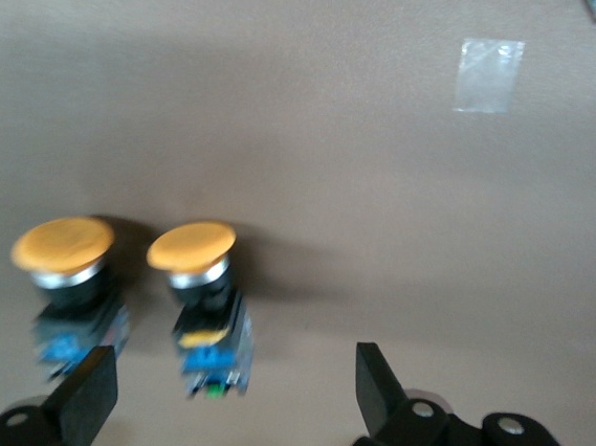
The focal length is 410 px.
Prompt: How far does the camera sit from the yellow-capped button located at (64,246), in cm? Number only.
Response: 17.9

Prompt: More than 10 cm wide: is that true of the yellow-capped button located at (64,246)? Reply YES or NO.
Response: NO

